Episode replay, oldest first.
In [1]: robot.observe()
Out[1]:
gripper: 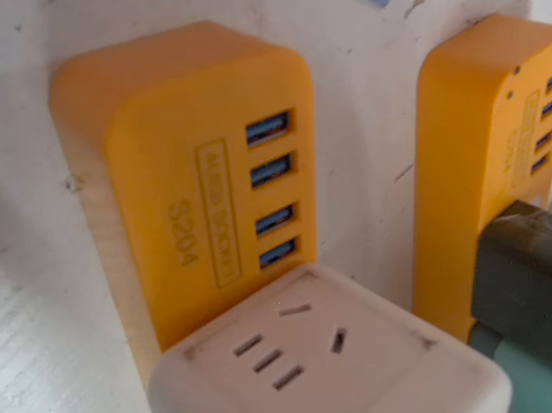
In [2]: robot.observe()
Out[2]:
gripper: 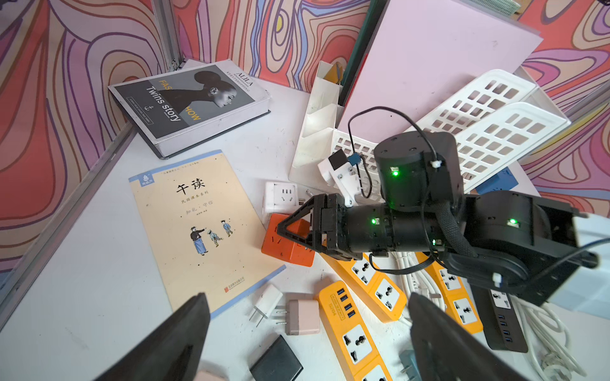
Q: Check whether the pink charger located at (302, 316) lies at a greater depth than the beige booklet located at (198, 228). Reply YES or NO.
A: NO
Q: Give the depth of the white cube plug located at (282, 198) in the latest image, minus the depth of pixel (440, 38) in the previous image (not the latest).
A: 17.0 centimetres
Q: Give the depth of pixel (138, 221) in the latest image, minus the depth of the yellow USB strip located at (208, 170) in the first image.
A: 23.0 centimetres
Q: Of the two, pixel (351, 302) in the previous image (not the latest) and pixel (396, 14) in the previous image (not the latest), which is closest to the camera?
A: Pixel (351, 302) in the previous image (not the latest)
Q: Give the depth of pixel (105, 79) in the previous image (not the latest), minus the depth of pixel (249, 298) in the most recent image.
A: -21.8 centimetres
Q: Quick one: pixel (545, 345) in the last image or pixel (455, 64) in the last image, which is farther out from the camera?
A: Pixel (545, 345) in the last image
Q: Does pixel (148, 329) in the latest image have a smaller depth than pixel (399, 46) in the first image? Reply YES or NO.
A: NO
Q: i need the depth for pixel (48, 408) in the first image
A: 13.5 centimetres
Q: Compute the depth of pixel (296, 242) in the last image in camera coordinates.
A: 29.0 centimetres
